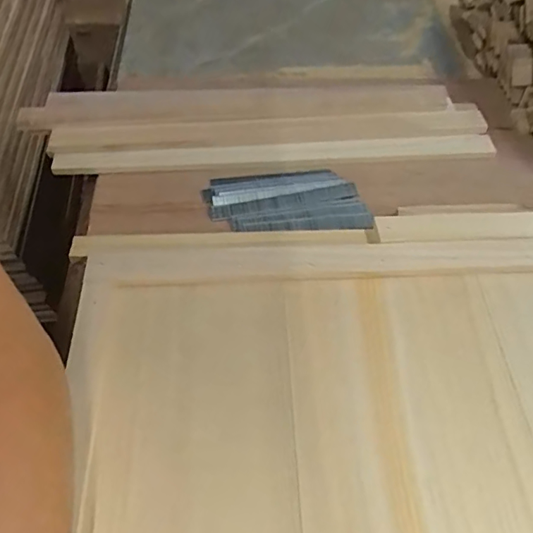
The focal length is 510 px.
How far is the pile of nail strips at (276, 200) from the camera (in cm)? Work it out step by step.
Edges: (204, 202), (361, 199)
True size ~ 13.9 cm
Size in pixels = sqrt((361 - 204)**2 + (202 - 199)**2) = 157 px
Distance = focal length * true size / size in pixels = 510 * 13.9 / 157 = 45.2 cm
